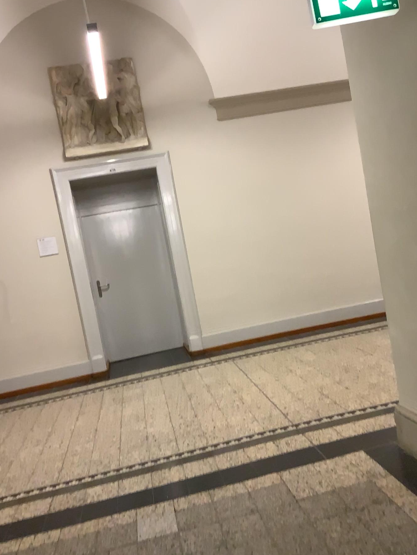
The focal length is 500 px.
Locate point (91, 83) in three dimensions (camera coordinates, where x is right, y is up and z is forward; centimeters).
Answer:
(-101, 168, 425)

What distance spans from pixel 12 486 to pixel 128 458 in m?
0.76

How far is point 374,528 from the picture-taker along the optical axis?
2.16 metres

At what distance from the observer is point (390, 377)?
4.10 metres

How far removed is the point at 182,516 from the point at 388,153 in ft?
6.80

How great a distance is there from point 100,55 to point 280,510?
11.8 feet

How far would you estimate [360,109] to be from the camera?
103 inches

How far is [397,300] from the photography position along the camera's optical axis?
269 centimetres

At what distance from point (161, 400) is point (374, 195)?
8.96 feet

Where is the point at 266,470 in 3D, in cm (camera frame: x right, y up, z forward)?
(33, -109, 283)

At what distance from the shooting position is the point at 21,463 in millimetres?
3597

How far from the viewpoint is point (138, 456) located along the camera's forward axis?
3.34 meters

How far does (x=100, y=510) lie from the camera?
274 centimetres

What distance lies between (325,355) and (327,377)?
0.71m

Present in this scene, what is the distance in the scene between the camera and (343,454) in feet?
9.39

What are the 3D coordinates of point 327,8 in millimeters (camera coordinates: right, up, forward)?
(502, 1134, 2080)

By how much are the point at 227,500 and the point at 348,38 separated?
2.47 metres

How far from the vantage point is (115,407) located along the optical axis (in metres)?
4.51
